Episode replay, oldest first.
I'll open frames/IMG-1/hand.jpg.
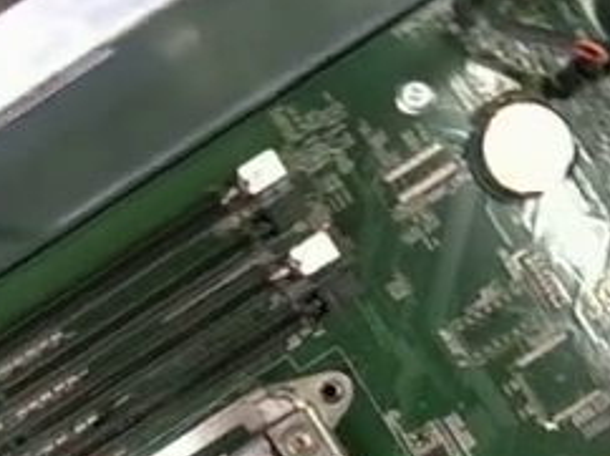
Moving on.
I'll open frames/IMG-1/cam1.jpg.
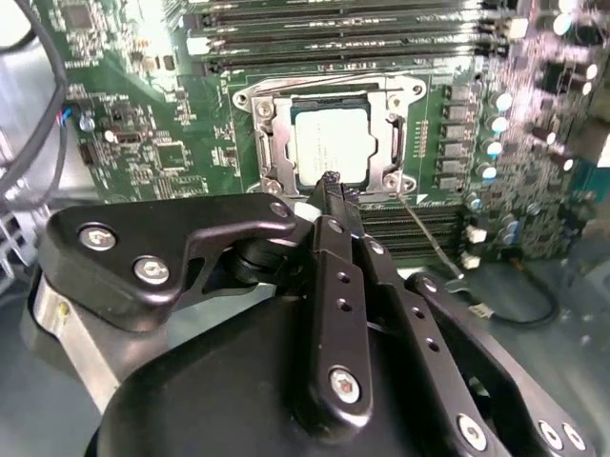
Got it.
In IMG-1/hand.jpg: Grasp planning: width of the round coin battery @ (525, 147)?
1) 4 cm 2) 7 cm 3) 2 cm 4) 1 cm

3) 2 cm

